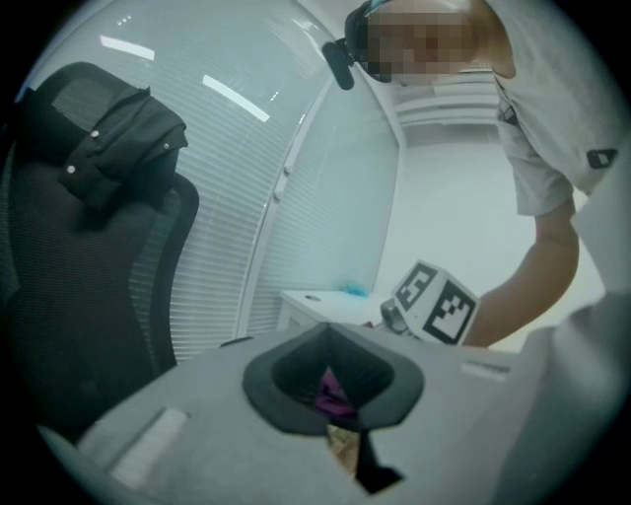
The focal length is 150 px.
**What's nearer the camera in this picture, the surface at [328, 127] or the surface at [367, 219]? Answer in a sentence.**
Checking the surface at [328, 127] against the surface at [367, 219], the one with less depth is the surface at [328, 127].

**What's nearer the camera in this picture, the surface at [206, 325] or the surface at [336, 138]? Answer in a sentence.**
Checking the surface at [206, 325] against the surface at [336, 138], the one with less depth is the surface at [206, 325].

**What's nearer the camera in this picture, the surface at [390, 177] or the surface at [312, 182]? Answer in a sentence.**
Checking the surface at [390, 177] against the surface at [312, 182], the one with less depth is the surface at [312, 182].

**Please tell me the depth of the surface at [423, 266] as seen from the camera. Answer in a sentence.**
Seen from the camera, the surface at [423, 266] lies at a depth of 14.5 cm.

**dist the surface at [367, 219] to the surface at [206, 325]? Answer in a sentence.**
Between the surface at [367, 219] and the surface at [206, 325], the distance is 106.7 cm.

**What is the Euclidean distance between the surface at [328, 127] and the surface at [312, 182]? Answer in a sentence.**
The segment joining the surface at [328, 127] and the surface at [312, 182] has a length of 35.1 cm.

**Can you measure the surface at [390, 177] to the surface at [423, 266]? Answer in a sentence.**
The vector from the surface at [390, 177] to the surface at [423, 266] has a length of 146.9 cm.

